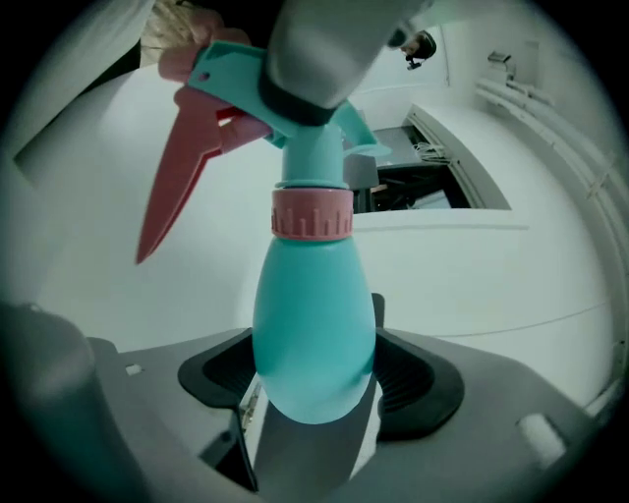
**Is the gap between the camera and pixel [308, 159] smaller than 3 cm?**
nope

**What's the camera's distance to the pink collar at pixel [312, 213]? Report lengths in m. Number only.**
0.060

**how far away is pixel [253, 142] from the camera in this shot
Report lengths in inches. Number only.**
11.1

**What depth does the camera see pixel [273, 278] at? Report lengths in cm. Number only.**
6.9

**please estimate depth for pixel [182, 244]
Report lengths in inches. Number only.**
6.7

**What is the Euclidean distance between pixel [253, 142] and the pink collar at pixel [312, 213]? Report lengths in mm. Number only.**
354

